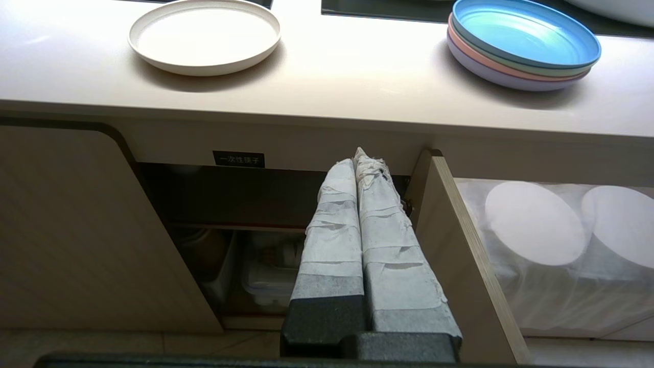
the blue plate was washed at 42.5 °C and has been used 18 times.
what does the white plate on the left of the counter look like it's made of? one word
plastic
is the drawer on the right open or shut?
the drawer on the right is open.
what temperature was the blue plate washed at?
it was washed at 42.5 °C.
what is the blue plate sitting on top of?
a stack of other colored plates
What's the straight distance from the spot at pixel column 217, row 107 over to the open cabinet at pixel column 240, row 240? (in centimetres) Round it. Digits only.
68
